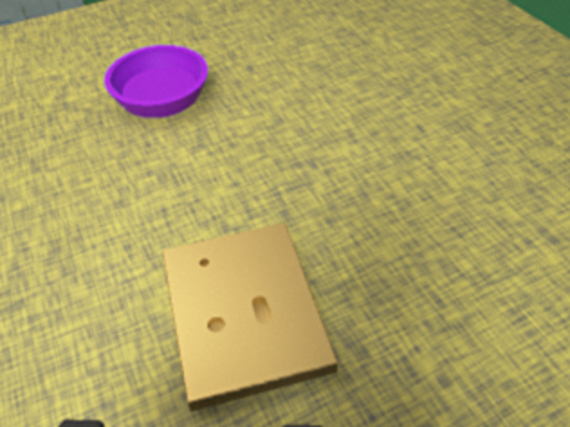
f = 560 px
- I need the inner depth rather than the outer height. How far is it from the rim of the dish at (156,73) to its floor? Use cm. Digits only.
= 1.2
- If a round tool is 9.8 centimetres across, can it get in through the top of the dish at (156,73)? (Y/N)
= N.
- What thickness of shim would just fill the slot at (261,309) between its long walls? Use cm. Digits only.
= 0.7
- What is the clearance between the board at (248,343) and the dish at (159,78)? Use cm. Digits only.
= 10.3
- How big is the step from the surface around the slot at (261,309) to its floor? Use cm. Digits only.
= 0.6
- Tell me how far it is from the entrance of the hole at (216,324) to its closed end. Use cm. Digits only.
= 0.4
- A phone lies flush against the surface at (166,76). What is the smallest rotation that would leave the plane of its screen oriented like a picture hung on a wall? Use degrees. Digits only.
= 89
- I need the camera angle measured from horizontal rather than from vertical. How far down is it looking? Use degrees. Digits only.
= 49
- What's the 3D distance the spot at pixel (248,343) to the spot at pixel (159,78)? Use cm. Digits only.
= 20.5
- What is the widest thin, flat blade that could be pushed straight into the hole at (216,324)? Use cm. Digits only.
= 0.8
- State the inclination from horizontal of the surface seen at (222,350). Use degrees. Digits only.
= 0
